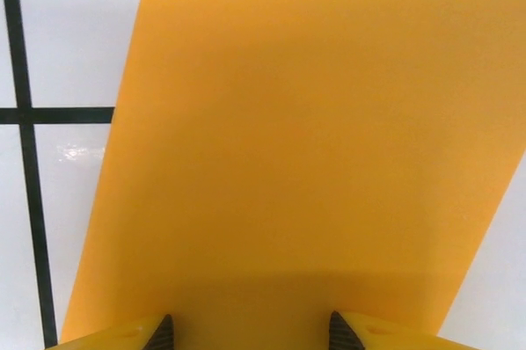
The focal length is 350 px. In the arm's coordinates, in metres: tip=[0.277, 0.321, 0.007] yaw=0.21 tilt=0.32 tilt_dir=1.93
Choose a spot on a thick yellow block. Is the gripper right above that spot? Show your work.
Thick yellow block: at (316, 146)
Where the gripper would land: (251, 331)
Gap right in the image: about 0.016 m
Gap up in the image: about 0.049 m
Image right, in the arm's axes = (cos(yaw), sin(yaw)) = (cos(0.21), sin(0.21)) = (0.978, 0.208)
Image up, in the arm's axes = (-sin(yaw), cos(yaw)) = (-0.208, 0.978)
Move = gap right * image right + gap up * image up = 0.016 * (0.978, 0.208) + 0.049 * (-0.208, 0.978) = (0.005, 0.051) m
Goal = tip + move = (0.277, 0.321) + (0.005, 0.051) = (0.282, 0.372) m
Length of the move = sqrt(0.005^2 + 0.051^2) = 0.051 m
Lined up (within 0.02 m)? 0.051 >= 0.02, so no
